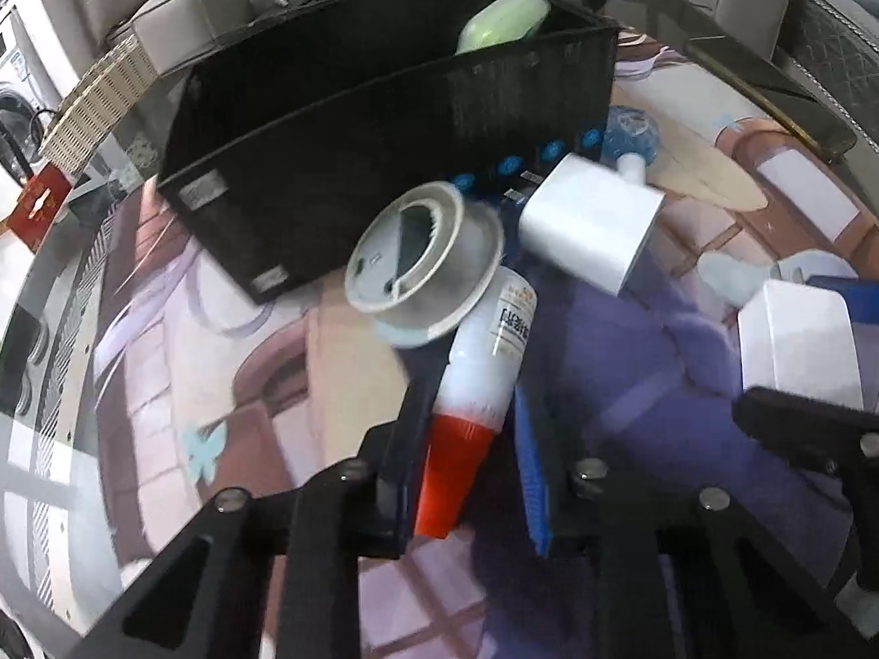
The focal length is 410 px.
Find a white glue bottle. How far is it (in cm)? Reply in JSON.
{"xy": [485, 369], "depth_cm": 11.7}
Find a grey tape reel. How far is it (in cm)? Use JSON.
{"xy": [422, 257], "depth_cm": 12.0}
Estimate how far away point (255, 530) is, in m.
0.062
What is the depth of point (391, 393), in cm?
13.5
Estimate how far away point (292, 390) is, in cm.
13.7
